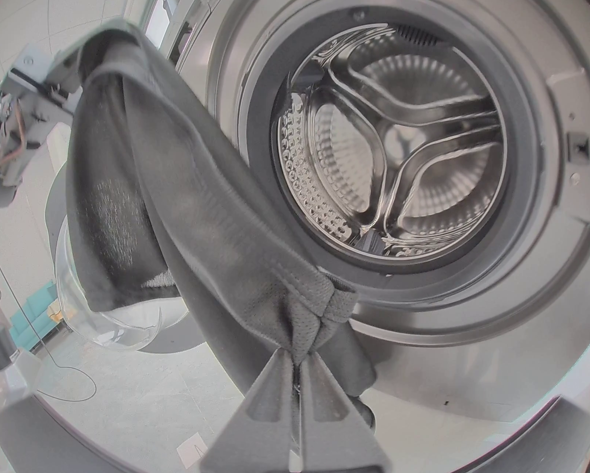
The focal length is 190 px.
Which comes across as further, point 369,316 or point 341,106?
point 341,106

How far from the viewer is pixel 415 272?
0.732ft

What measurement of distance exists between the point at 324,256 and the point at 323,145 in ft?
1.037

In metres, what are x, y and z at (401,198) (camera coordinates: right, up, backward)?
(0.247, 0.091, -0.410)

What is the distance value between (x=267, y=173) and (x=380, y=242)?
1.101ft

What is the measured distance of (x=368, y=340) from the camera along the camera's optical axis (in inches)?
10.33

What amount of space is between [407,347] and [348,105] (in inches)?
18.65

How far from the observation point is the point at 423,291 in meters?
0.175

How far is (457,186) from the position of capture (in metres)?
0.326

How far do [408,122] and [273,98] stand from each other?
27.4 centimetres

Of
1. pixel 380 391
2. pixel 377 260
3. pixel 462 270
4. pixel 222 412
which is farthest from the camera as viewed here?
pixel 222 412

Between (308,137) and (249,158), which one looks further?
(308,137)

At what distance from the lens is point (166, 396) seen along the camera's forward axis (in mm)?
450

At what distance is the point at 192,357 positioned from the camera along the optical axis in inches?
23.74

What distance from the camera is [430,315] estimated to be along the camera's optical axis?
0.178 m

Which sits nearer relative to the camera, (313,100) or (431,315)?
(431,315)

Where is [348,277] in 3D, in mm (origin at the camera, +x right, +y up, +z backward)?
(74, -56, -257)

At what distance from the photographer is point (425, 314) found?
18.2cm

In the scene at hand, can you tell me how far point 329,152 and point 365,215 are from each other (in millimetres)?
190

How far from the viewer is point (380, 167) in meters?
0.402

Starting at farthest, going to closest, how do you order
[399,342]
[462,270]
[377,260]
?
[377,260]
[399,342]
[462,270]

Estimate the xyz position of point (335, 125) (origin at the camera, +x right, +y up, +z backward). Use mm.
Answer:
(98, 270, -425)

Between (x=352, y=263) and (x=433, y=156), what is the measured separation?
0.280 meters
